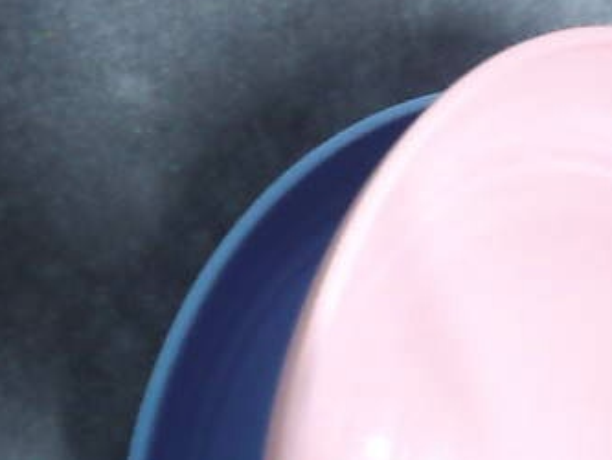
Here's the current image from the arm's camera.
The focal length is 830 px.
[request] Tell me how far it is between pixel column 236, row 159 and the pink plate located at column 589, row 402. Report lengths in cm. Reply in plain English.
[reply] Around 10.1 centimetres, point to point.
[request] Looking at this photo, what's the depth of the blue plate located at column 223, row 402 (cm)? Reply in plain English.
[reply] It's roughly 15.7 centimetres from the lens.
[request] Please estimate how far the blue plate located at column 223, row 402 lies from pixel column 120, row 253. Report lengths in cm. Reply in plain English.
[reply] Somewhere around 4.5 centimetres.
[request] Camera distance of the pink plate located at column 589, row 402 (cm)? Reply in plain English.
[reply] 19.8 centimetres.
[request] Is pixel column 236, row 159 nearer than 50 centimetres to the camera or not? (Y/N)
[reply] Y
